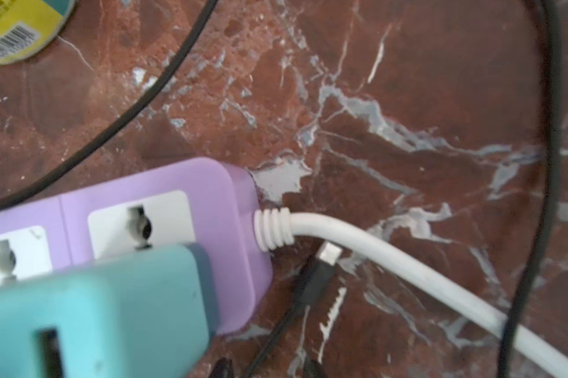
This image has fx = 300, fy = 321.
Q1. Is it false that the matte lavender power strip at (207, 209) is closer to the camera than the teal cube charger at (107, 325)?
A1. Yes

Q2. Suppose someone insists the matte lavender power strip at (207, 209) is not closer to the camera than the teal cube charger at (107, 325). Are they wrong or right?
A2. Right

